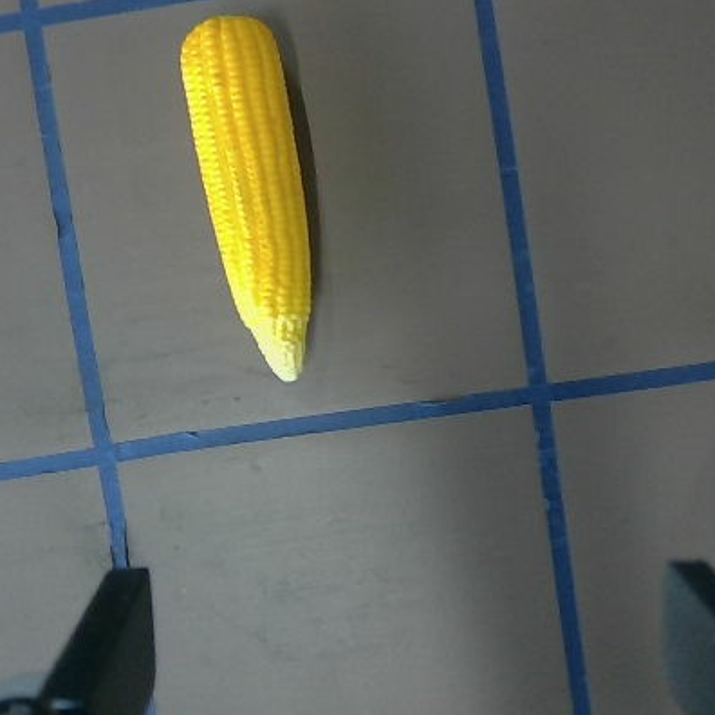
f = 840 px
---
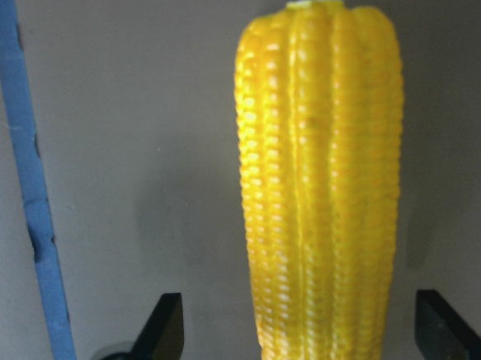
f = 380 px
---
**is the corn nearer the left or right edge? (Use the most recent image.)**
right

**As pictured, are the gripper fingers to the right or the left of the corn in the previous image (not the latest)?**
right

